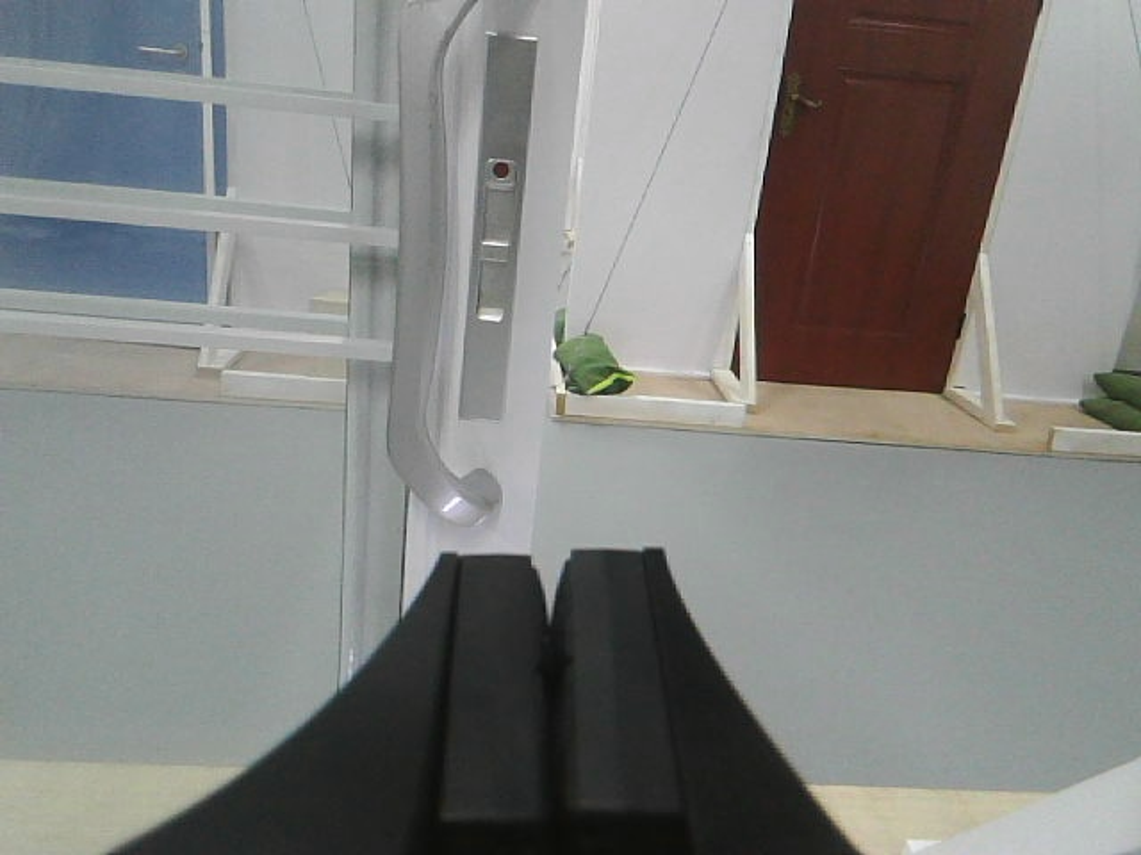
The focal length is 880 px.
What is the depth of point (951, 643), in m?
1.799
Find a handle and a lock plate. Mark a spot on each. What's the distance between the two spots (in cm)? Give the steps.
Handle: at (418, 321), depth: about 47.4 cm
Lock plate: at (496, 232), depth: about 49.7 cm
Gap in the image plane: about 6.6 cm
Depth gap = 49.7 - 47.4 = 2.3 cm
Distance = sqrt(gap in the image plane^2 + depth gap^2) = sqrt(6.6^2 + 2.3^2) = 7.0 cm
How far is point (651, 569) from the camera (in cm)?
10.7
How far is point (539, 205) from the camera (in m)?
0.492
